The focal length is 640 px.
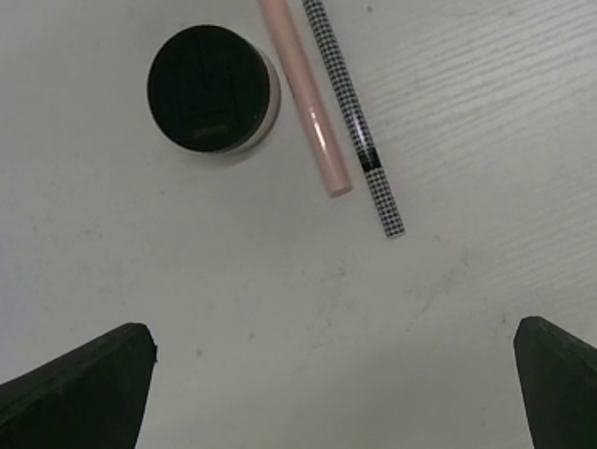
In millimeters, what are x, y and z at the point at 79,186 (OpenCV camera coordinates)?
(-122, -21, 369)

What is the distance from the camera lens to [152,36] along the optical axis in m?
0.353

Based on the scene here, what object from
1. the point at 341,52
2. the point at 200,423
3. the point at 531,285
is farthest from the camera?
the point at 200,423

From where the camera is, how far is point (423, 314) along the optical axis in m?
0.320

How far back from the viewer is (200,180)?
349 mm

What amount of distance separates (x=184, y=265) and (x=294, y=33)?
136mm

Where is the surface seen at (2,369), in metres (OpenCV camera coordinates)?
(-0.175, 0.086, 0.389)

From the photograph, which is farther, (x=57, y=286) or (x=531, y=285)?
(x=57, y=286)

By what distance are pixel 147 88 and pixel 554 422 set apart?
26.3cm

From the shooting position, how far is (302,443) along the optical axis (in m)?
0.340

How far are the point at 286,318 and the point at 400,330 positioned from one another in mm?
61

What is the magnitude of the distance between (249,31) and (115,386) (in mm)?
247

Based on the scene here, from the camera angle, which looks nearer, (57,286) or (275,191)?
(275,191)

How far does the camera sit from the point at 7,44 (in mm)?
377

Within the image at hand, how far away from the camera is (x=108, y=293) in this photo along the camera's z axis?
367 mm

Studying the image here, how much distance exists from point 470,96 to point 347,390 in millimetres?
162

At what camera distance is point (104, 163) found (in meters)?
0.364

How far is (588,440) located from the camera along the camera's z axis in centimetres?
9.9

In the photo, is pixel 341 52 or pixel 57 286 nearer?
pixel 341 52

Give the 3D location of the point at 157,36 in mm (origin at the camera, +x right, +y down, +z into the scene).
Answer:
(-75, -100, 352)

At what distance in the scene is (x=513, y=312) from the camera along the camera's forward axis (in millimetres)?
308

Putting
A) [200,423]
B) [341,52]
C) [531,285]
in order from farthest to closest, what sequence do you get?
1. [200,423]
2. [341,52]
3. [531,285]

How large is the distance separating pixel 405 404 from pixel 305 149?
14.2cm
